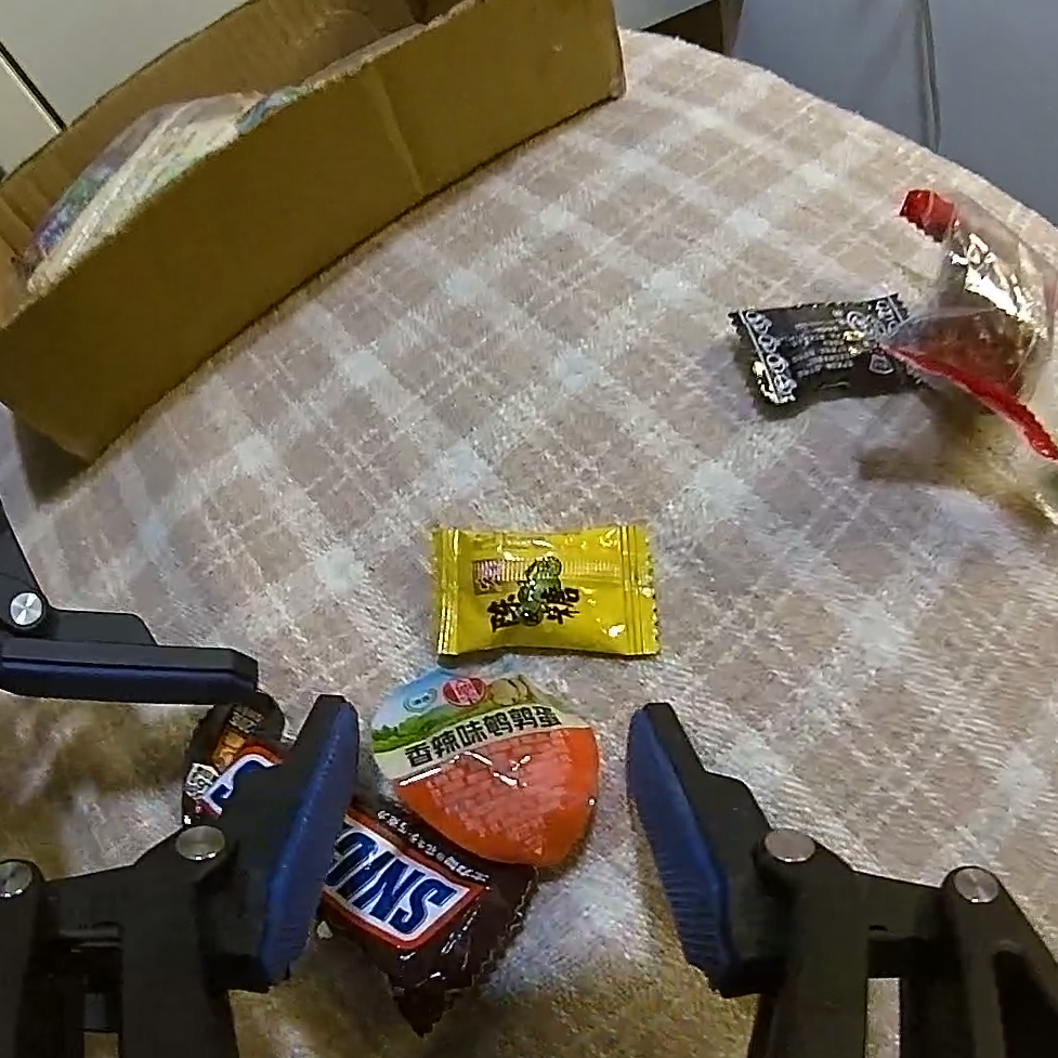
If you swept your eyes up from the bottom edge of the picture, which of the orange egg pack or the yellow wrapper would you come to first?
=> The orange egg pack.
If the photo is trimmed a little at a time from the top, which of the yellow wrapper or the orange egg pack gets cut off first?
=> The yellow wrapper.
